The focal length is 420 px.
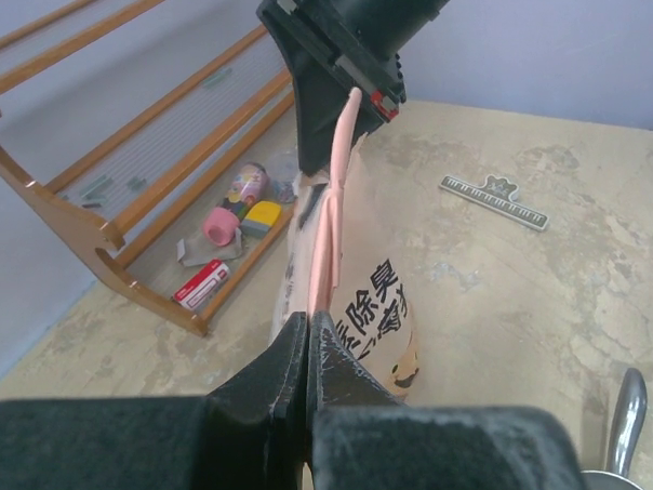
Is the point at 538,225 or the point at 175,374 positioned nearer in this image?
the point at 175,374

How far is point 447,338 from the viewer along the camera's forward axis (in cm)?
43.9

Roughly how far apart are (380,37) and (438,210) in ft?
1.154

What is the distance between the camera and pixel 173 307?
47.6 centimetres

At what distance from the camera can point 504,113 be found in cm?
67.9

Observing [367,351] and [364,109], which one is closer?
[367,351]

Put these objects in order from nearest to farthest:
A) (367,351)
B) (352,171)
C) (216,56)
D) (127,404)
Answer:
(127,404)
(352,171)
(367,351)
(216,56)

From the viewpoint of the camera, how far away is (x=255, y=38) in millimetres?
640

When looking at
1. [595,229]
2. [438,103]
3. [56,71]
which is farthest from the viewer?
[438,103]

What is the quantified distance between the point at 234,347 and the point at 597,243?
439mm

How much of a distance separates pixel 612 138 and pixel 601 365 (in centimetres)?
37.0

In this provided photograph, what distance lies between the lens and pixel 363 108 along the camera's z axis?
0.889ft

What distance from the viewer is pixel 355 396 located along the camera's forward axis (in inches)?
3.06

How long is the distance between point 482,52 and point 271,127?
36.8 centimetres

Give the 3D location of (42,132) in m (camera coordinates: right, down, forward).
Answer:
(-0.307, -0.121, 0.456)

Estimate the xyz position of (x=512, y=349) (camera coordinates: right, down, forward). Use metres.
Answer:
(0.189, 0.106, 0.419)

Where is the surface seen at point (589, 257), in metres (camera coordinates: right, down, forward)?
(0.303, 0.015, 0.474)

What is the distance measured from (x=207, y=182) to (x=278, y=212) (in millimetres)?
146

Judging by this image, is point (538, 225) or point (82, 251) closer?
point (82, 251)

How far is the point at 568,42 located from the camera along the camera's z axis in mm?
605

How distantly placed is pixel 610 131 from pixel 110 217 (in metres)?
0.676

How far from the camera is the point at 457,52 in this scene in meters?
0.688

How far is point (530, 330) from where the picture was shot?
0.429m
